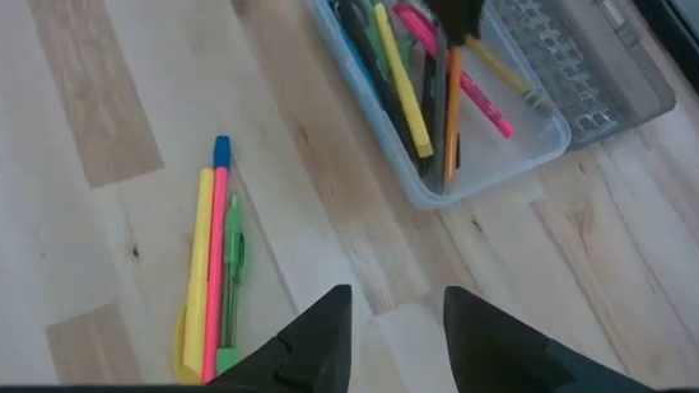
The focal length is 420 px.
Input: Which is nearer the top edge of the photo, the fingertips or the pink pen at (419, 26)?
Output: the pink pen at (419, 26)
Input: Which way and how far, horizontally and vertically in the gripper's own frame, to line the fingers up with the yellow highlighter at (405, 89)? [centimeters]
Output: 2.3 centimeters right, 4.5 centimeters up
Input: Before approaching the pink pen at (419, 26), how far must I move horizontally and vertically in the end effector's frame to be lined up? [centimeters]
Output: 3.6 centimeters right, 9.2 centimeters up
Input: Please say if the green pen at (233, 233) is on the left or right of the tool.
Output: left
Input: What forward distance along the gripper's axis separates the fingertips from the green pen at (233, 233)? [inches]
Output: 5.8 inches
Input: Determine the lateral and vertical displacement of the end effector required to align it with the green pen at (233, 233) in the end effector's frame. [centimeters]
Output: 9.0 centimeters left, 3.8 centimeters down
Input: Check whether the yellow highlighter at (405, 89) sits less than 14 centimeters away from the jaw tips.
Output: no
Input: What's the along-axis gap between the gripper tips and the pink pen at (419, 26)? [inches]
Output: 10.4 inches
